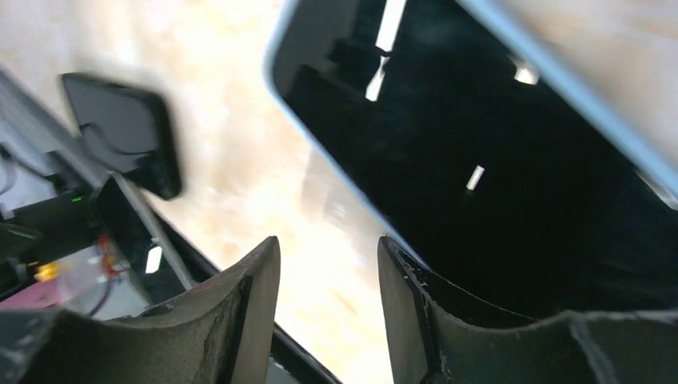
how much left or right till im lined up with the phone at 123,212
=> 19 cm to the left.
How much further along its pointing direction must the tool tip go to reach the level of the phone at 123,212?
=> 11 cm.
